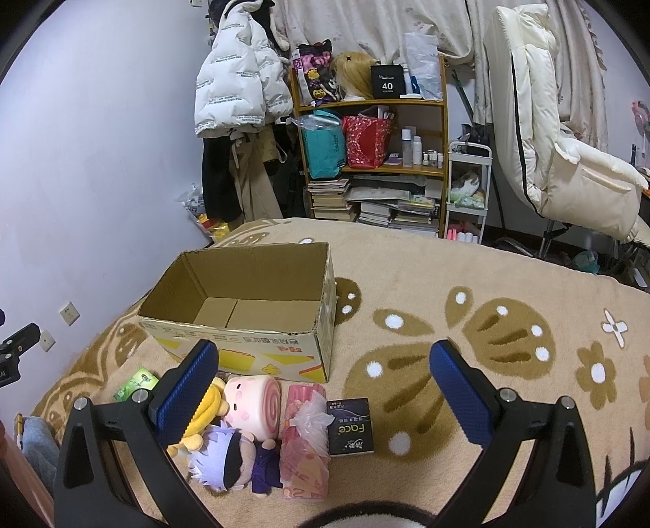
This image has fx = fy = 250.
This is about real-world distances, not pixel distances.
The distance separating the spot at pixel <291, 230> and the spot at pixel <283, 59> is roughly 92.8 cm.
By my estimate, the spot at pixel <279, 70> is 84.6 cm from the camera.
From the viewpoint of this photo, the spot at pixel <323, 89> is 94.3 cm away.
The spot at pixel <526, 215> sits 106.7 cm from the camera.
Comparing how far the spot at pixel <518, 178> and the spot at pixel <283, 59> are from the camera, the nearer is the spot at pixel <518, 178>.
